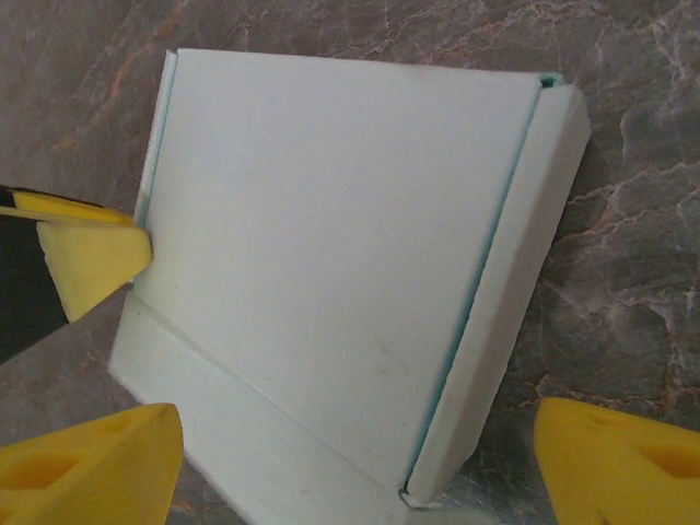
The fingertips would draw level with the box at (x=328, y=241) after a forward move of 4.2 cm.
